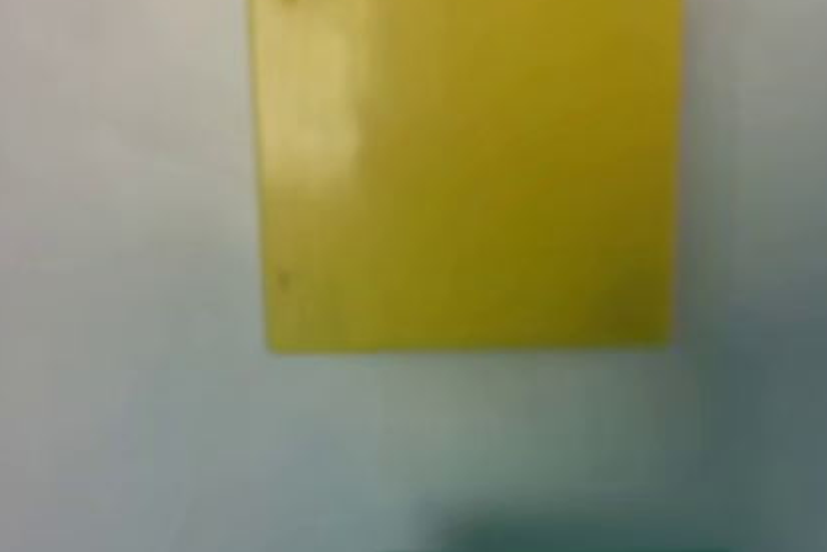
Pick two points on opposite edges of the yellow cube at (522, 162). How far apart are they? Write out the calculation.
True size ≈ 4.0 cm
Edges: (258, 162), (676, 162)
Apparent size = 676 − 258 = 418 px
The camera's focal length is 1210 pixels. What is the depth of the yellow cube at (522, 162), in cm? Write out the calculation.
Distance = focal length × true size ÷ apparent size = 1210 × 4.0 ÷ 418 = 11.6 cm
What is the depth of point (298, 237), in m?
0.117
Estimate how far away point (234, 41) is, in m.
0.145
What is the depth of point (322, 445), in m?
0.158
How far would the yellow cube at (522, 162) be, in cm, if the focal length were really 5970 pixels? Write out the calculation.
Distance = focal length × true size ÷ apparent size = 5970 × 4.0 ÷ 418 = 57.1 cm
